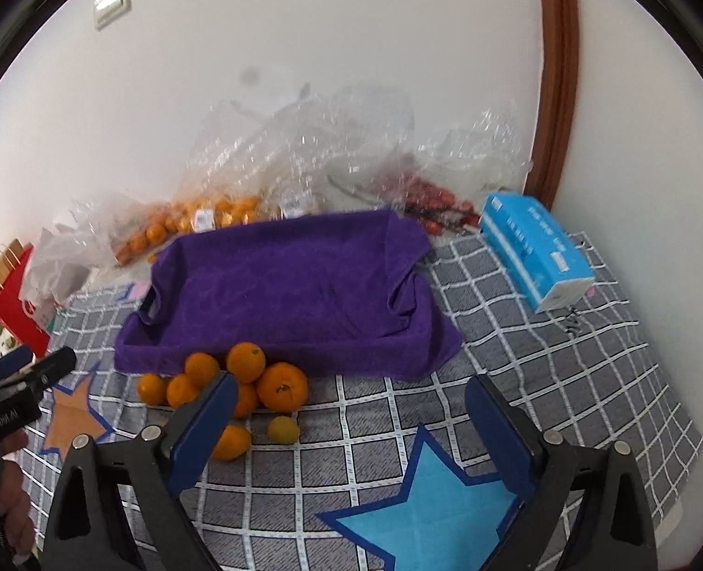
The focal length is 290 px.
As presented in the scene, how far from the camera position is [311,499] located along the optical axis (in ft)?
0.56

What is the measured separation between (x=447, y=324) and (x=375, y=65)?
0.41 m

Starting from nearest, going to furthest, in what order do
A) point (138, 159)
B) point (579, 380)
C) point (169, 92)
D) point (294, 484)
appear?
point (294, 484) < point (579, 380) < point (169, 92) < point (138, 159)

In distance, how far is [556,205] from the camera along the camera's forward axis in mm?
478

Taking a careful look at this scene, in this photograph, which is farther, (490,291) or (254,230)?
(254,230)

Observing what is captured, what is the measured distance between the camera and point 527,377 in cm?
21.7

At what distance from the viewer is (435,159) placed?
0.42 meters

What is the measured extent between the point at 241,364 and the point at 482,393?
0.581 ft

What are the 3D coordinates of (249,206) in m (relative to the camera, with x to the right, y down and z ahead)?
(-0.163, -0.127, 0.423)

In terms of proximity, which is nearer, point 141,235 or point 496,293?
point 496,293

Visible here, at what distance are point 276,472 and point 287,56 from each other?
0.54m

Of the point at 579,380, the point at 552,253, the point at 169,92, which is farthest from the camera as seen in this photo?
the point at 169,92

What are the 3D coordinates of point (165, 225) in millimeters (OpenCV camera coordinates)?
(-348, -115, 446)

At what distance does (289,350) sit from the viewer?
23.2 centimetres

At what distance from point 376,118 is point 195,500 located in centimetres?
43.8

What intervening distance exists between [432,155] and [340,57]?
0.23 metres

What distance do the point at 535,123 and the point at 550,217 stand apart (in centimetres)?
29.4

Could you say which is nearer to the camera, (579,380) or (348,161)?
(579,380)

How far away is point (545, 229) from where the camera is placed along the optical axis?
0.28 metres

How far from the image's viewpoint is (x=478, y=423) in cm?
9.3

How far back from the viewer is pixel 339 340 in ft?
0.89

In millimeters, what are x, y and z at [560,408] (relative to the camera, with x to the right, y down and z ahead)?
(192, 111, 191)

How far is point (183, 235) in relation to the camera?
375 millimetres
